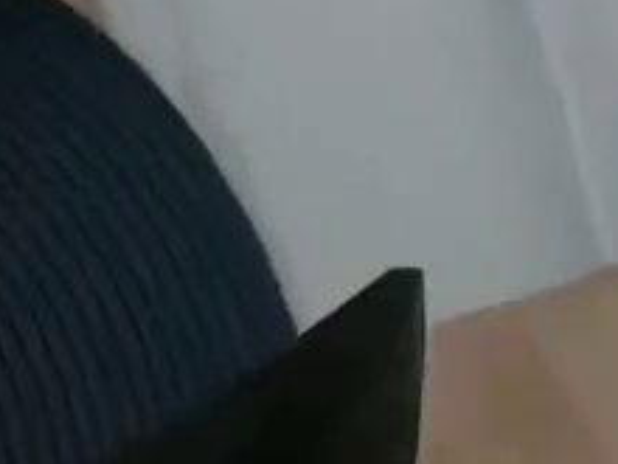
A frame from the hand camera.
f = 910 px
real distance the spot at pixel (535, 400) to the spot at pixel (122, 257):
0.109 meters
camera-to-spot at pixel (54, 431) distance:
0.230 meters
lens-to-spot at pixel (535, 400) distance:
0.233 meters
real distance the spot at pixel (282, 184) to the spot at pixel (54, 431):
0.078 meters
the spot at pixel (282, 184) or the spot at pixel (349, 364) farther away:
The spot at pixel (282, 184)
the spot at pixel (60, 217) distance from lens:
0.236 meters
